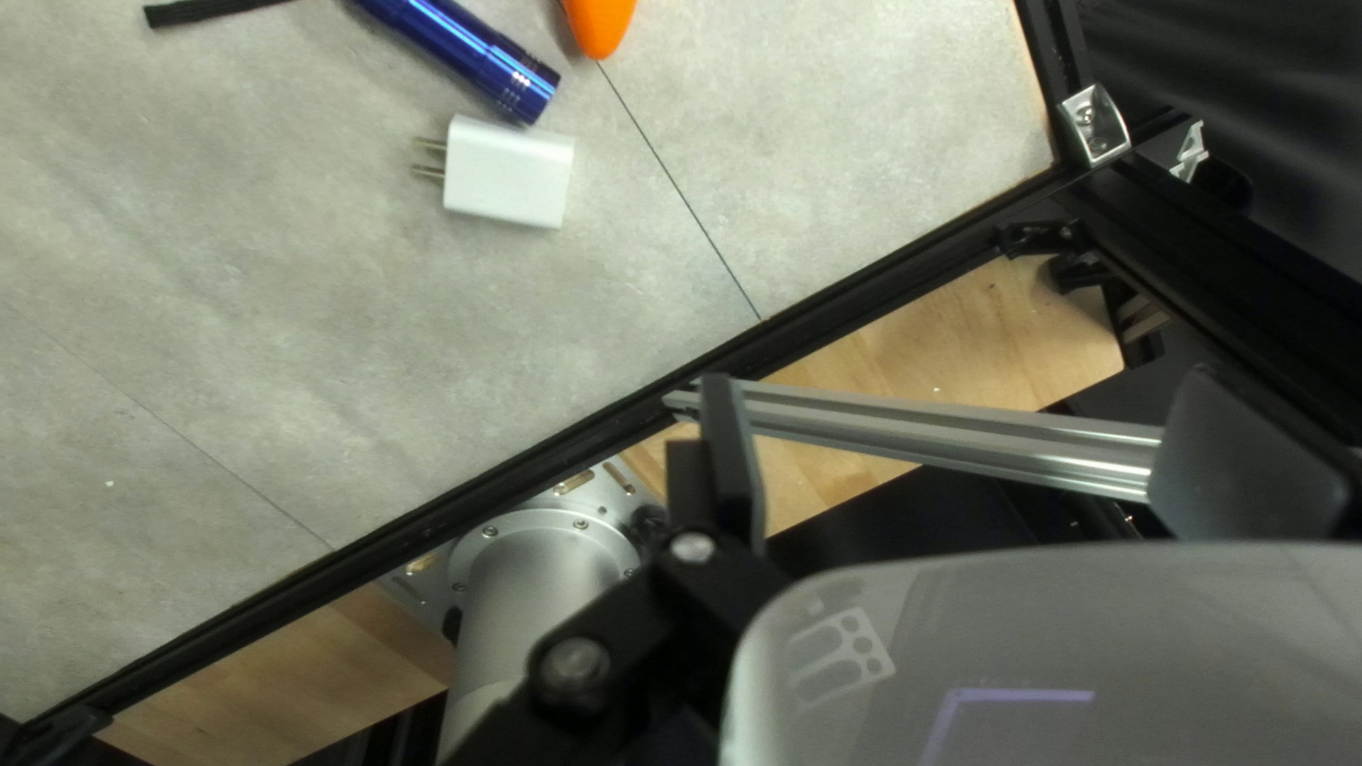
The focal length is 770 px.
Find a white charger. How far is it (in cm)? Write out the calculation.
Position in the image: (504, 174)
Endpoints: (482, 216), (498, 126)
Size in the image = √((498 - 482)² + (216 - 126)²) = 91 px
True size ≈ 3.9 cm
Depth = focal length · true size / size in the image = 770 · 3.9 / 91 = 33.0 cm
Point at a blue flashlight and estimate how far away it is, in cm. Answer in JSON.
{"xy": [504, 70], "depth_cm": 30.6}
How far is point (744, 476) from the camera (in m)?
0.115
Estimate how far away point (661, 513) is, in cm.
47.6
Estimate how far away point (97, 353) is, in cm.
38.7
